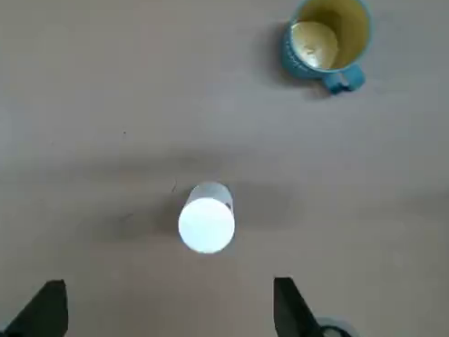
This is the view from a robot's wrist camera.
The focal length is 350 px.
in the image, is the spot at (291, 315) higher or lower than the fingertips The spot at (291, 315) is lower in the image.
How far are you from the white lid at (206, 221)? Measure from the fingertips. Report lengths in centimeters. Something like 19.7 cm.
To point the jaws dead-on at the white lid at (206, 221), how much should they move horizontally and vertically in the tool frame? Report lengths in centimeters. Go 2.2 cm right and 3.2 cm down.
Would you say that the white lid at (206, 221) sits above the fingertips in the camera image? Yes.
